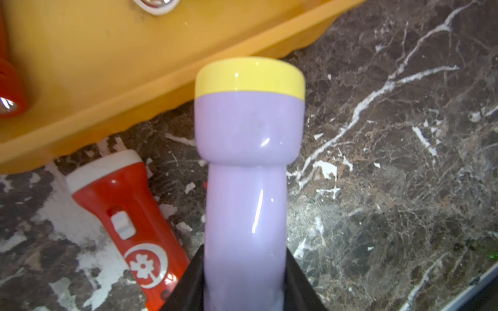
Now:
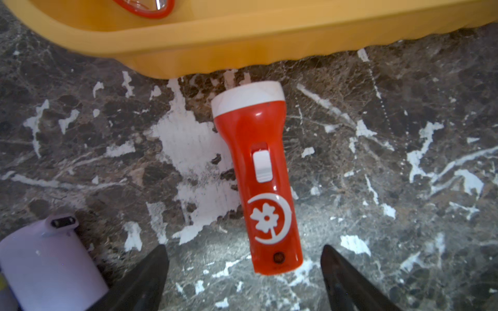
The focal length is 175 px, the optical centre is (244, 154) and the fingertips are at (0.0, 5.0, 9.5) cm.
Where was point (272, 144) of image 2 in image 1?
[128, 203]
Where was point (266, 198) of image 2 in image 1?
[136, 250]
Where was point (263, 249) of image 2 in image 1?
[150, 293]
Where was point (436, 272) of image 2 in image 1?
[323, 250]
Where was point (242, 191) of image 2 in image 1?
[118, 249]
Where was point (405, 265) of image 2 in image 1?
[297, 254]
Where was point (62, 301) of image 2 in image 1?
out of view
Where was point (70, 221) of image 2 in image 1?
out of view
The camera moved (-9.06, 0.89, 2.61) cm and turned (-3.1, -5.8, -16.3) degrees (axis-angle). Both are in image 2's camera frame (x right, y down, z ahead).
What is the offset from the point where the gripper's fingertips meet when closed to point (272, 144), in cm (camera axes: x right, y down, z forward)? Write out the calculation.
Same point in image 1: (128, 203)
Lens distortion: small
Corrected for the turn = (128, 203) rotated by (3.1, 5.8, 16.3) degrees = (146, 161)
Shift in x = 146 - 272 = -126 px
Pixels from centre = 146 - 244 = -98 px
Depth = (focal length * move right - pixels from centre * move ahead) / shift = (175 * (-9.06) - (-98) * 2.61) / (-126) = (-1585.5 - (-255.78)) / (-126) = -1329.72 / (-126) = 10.6 cm
Right of the camera = (x - centre x) * depth / focal length = (272 - 244) * 10.6 / 175 = 1.7 cm
Down from the camera = (y - centre y) * depth / focal length = (144 - 154) * 10.6 / 175 = -0.6 cm
Offset = (right, down, depth) - fingertips = (1.7, -0.6, 10.6) - (0.0, 5.0, 9.5) = (1.7, -5.6, 1.1) cm
Between the fingers? no
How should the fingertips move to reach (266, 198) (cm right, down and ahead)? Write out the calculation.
Same point in image 1: (136, 250)
Lens distortion: small
Corrected for the turn = (136, 250) rotated by (3.1, 5.8, 16.3) degrees = (142, 204)
Shift in x = 142 - 266 = -124 px
Pixels from centre = 142 - 244 = -102 px
Depth = (focal length * move right - pixels from centre * move ahead) / shift = (175 * (-9.06) - (-102) * 2.61) / (-124) = (-1585.5 - (-266.22)) / (-124) = -1319.28 / (-124) = 10.6 cm
Right of the camera ~ 1.3 cm
Down from the camera ~ 2.5 cm
Offset = (right, down, depth) - fingertips = (1.3, 2.5, 10.6) - (0.0, 5.0, 9.5) = (1.3, -2.5, 1.1) cm
Between the fingers? no
